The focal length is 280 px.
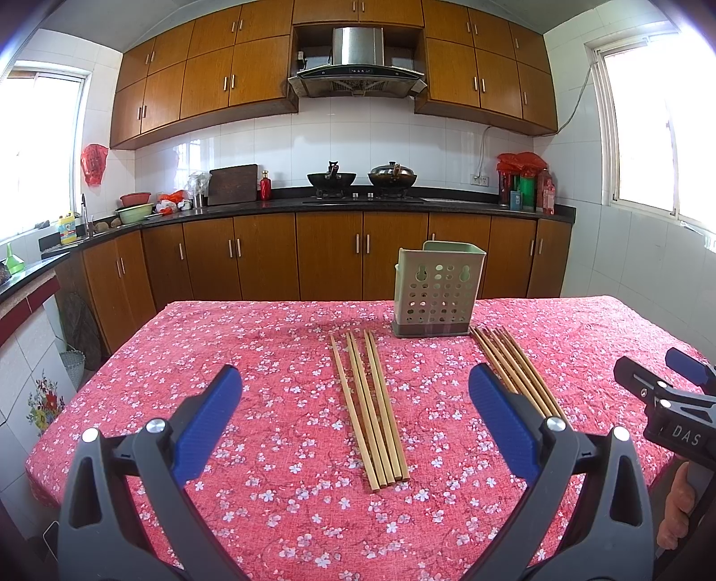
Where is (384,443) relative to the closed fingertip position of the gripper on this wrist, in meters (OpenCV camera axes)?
(0.028, 0.114, 0.109)

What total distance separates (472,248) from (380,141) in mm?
1809

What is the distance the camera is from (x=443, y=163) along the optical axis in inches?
76.31

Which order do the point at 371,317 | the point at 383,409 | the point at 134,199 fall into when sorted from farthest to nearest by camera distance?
the point at 134,199 > the point at 371,317 > the point at 383,409

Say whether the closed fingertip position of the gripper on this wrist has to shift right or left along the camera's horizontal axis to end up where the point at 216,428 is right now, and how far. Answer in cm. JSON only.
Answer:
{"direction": "left", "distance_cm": 5.2}

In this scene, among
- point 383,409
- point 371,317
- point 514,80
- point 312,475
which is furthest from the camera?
point 514,80

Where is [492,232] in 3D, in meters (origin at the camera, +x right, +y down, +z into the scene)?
(0.857, -0.374, 1.561)

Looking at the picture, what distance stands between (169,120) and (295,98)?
3.174ft

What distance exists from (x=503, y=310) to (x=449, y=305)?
201 mm

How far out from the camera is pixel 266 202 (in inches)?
68.67

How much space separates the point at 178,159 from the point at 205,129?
1.170ft

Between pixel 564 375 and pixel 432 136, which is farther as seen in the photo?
pixel 432 136

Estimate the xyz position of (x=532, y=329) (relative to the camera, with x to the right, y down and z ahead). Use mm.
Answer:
(336, 72, 444)

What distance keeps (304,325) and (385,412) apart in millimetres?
231

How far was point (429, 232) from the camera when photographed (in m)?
1.554

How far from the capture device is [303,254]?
62.01 inches

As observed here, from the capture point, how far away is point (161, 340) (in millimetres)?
390

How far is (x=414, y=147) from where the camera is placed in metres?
1.894

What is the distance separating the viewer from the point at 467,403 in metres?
0.285

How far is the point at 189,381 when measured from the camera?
0.996 feet

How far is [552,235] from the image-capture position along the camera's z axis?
1565 mm

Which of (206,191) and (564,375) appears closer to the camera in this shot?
(564,375)

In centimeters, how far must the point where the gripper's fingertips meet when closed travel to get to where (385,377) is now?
22.6

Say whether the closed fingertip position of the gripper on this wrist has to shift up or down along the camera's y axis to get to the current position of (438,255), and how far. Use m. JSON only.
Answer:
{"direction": "up", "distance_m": 0.087}

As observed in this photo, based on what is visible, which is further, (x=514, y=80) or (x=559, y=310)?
(x=514, y=80)

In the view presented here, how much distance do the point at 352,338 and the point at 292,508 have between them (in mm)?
280

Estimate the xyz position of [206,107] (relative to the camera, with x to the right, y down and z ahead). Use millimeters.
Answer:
(-1034, -1274, 1371)
